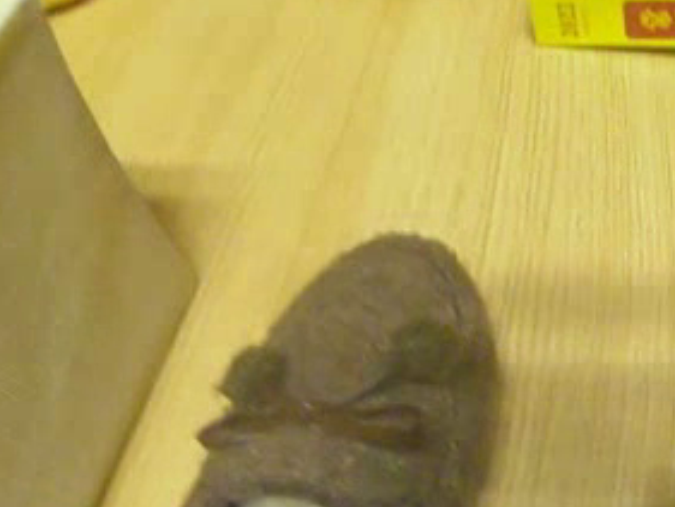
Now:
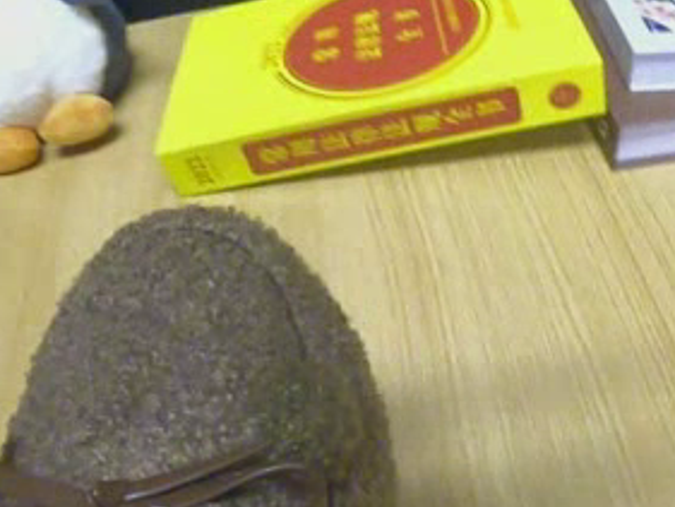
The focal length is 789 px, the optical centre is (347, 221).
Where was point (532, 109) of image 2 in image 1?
out of view
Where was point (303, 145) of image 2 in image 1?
out of view
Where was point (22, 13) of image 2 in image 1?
out of view
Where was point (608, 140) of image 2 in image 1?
out of view
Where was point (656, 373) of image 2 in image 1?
out of view
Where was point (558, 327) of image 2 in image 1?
out of view
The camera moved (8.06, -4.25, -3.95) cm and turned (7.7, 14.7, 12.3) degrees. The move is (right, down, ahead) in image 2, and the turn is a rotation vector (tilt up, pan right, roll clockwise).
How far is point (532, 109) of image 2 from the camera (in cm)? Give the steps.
Same point in image 1: out of view, so can't triangulate
Depth ~ 43.3 cm
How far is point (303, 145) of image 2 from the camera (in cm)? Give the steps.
Same point in image 1: out of view, so can't triangulate
Depth ~ 45.3 cm
